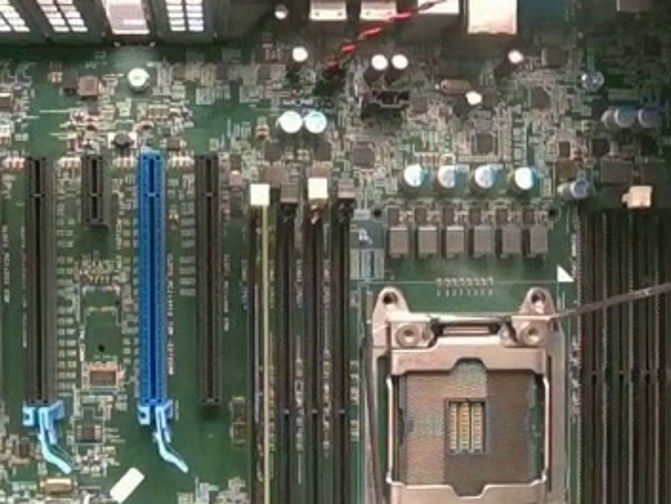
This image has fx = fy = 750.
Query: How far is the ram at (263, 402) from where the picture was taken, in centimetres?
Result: The ram at (263, 402) sits about 25.6 cm away.
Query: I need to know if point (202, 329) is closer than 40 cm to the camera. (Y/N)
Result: Y
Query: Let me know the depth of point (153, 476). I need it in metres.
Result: Maybe 0.268 m.
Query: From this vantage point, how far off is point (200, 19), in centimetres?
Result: It's 25.6 cm away.
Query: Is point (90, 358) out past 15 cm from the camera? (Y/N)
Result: Y
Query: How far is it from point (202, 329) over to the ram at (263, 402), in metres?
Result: The distance is about 0.036 m.
